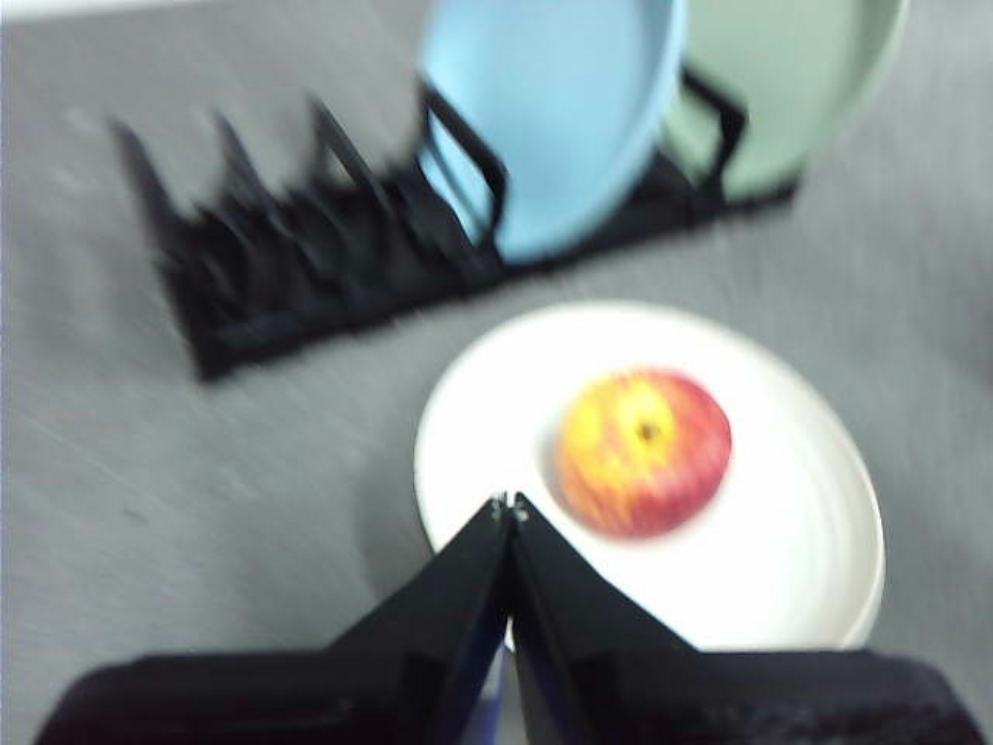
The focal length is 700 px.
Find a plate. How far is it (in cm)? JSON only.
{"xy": [775, 544], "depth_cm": 31.2}
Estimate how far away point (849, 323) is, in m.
0.426
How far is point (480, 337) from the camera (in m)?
0.397
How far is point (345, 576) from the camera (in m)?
0.297
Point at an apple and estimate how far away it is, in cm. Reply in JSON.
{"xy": [643, 449], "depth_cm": 27.6}
